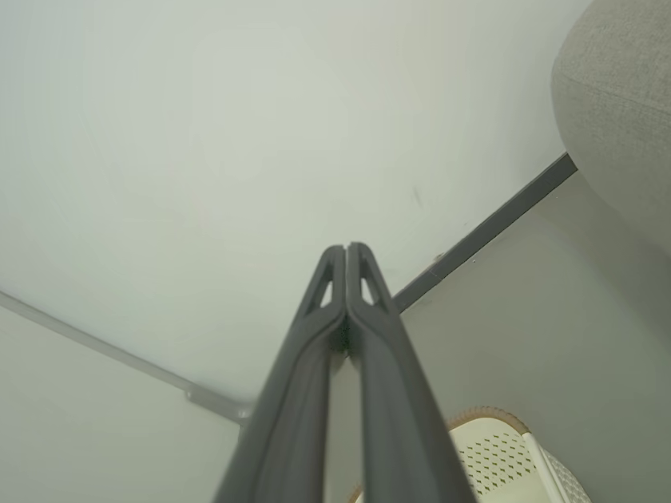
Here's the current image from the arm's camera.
Operator: How far is it from the surface at (149,250) over to the surface at (449,112)? Report lengths in m. Round it.
Robot: 0.65 metres
Operator: How far back from the lens is the surface at (149,250)? Report lengths in m. Round it.
Robot: 0.83 metres
Operator: Of the surface at (445,104) and the surface at (88,248), which one is farther from the camera?
Robot: the surface at (88,248)
